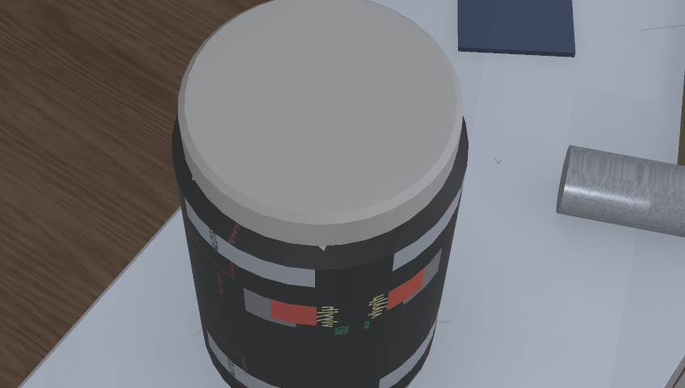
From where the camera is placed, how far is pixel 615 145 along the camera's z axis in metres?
0.493

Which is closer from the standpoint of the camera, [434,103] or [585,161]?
[434,103]

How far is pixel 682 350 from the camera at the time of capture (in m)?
0.445

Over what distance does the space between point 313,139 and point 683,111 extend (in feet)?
0.702

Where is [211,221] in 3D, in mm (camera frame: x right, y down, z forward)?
(-36, 7, 333)

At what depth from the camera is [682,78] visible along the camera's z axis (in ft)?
1.679

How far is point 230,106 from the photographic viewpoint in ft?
1.084

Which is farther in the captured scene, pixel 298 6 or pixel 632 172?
pixel 632 172

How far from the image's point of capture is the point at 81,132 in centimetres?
135.1

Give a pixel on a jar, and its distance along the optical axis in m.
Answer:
(319,192), 0.316 m

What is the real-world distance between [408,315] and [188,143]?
0.304 ft

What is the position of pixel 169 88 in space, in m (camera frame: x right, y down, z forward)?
(-0.197, -0.120, 1.385)

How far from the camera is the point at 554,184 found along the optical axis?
1.583 ft

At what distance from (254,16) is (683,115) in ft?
0.690

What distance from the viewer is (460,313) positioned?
1.482 ft

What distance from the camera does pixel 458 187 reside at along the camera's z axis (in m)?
0.341

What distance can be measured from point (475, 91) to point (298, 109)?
18.9cm
